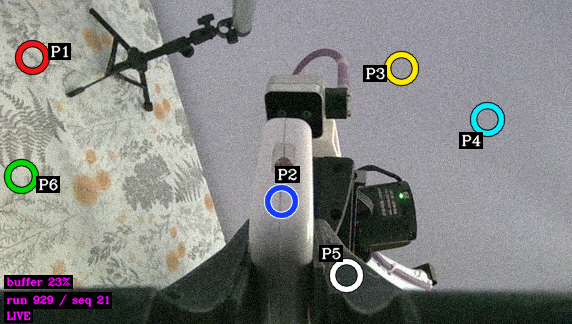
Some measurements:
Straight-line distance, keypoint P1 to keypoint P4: 80.9 cm.
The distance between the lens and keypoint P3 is 78.4 cm.
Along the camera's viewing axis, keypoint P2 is 9.9 cm out.
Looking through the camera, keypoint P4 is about 76.4 cm away.
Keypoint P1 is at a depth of 49.8 cm.
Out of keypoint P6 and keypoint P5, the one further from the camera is keypoint P6.
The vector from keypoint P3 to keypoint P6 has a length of 69.3 cm.
